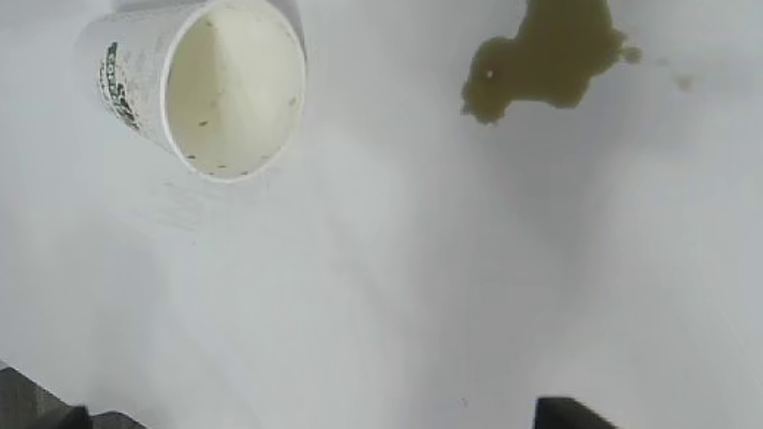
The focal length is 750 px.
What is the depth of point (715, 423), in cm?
28.7
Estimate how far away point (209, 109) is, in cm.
42.1
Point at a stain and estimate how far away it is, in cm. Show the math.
Pixel: (568, 44)
Edges: (464, 110), (608, 6)
Size in pixels = sqrt((608 - 464)^2 + (110 - 6)^2) = 178 px
True size ≈ 6.8 cm
Depth = focal length * true size / size in pixels = 750 * 6.8 / 178 = 28.7 cm
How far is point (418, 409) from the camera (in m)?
0.371
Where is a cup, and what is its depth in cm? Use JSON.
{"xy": [206, 78], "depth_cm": 41.8}
